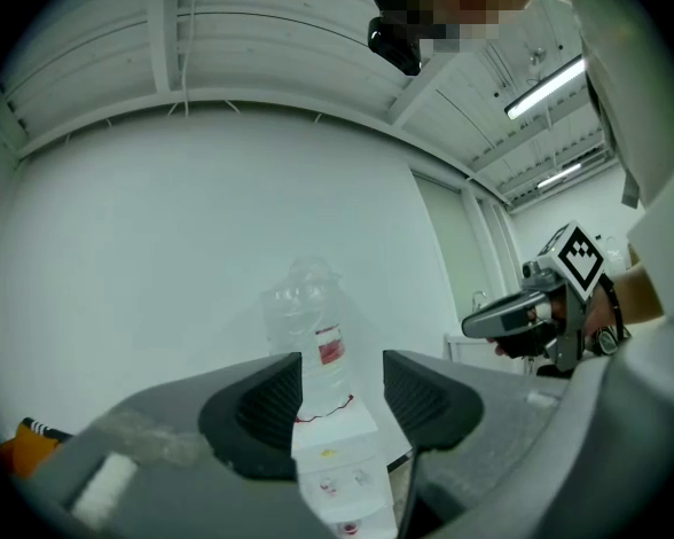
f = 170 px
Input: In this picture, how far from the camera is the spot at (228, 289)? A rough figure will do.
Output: 0.72m
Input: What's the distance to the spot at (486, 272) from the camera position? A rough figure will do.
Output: 1.95m
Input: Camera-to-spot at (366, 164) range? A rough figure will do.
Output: 1.25m
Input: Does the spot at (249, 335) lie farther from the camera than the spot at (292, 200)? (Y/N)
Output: N
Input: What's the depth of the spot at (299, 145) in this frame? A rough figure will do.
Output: 1.05m
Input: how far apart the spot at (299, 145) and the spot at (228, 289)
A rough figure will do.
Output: 1.06m
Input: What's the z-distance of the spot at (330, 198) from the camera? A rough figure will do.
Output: 1.04m
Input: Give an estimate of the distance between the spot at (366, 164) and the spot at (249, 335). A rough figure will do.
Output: 1.42m
